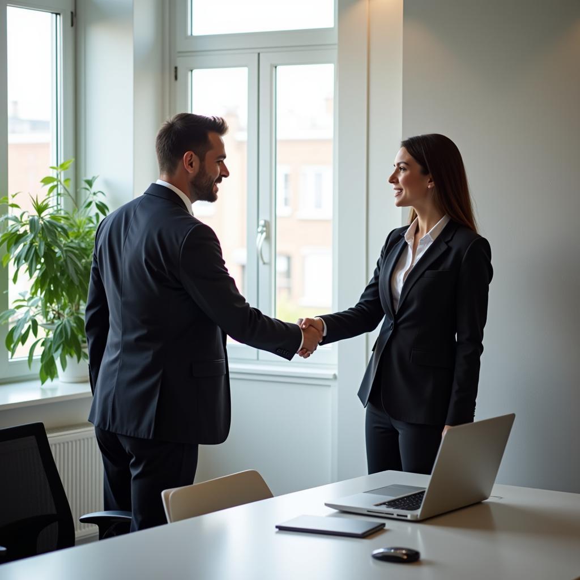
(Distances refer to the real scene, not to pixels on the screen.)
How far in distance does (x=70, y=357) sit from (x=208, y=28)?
1953 mm

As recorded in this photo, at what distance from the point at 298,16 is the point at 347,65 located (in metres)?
0.54

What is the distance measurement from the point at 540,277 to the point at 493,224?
1.00 feet

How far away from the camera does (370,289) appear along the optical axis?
337 centimetres

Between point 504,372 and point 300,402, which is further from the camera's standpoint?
point 300,402

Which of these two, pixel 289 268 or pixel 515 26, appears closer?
pixel 515 26

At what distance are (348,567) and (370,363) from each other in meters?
1.48

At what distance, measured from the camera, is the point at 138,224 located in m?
2.65

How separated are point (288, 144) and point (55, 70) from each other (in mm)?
1342

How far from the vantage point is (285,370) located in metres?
4.35

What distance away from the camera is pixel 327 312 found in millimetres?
4383

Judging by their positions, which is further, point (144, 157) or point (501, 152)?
point (144, 157)

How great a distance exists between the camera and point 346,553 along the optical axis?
5.41 feet

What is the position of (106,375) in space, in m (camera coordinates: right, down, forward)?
(-0.60, 0.28, 2.68)

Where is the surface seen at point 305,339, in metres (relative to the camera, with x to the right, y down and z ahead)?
(0.06, 0.19, 3.22)

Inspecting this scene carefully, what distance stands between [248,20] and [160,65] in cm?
56

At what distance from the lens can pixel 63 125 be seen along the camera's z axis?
4.52m

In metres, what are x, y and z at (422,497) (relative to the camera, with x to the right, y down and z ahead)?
(0.34, 0.52, 2.08)

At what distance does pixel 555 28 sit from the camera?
339 centimetres

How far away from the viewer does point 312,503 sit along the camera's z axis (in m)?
2.03

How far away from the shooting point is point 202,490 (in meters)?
2.07
